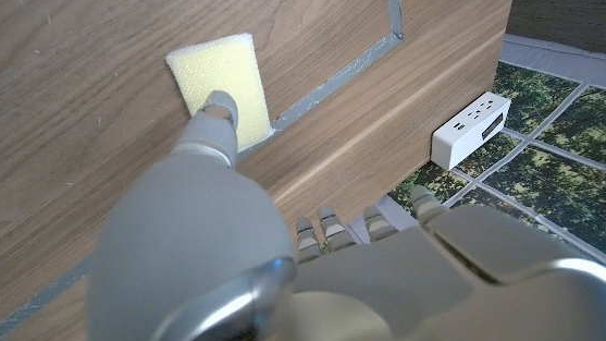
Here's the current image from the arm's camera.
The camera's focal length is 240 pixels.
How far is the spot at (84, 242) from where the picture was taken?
0.263 m
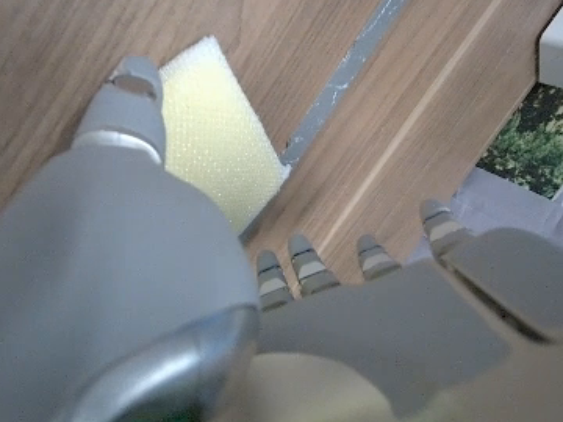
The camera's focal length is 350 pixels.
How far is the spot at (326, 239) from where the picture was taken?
0.314 m
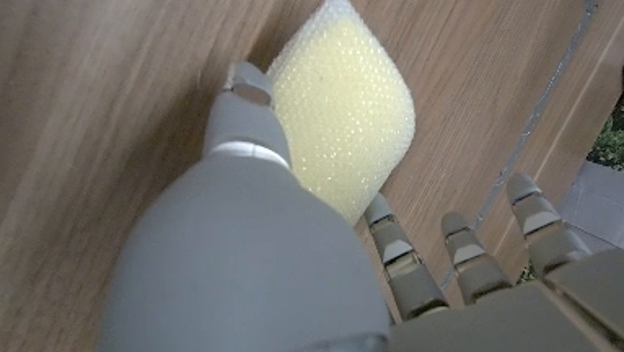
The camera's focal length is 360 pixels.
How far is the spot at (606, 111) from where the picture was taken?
0.521 m
